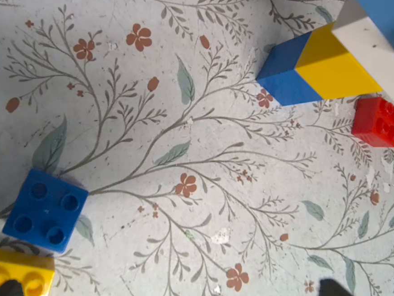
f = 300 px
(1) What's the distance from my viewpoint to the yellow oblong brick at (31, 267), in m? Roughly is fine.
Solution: 0.15 m.
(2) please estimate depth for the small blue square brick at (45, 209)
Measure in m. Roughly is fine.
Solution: 0.15 m.
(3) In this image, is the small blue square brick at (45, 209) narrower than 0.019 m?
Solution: No.
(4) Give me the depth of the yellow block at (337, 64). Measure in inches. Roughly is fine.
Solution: 7 in.
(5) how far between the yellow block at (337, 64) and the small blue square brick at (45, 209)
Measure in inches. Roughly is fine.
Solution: 7 in.
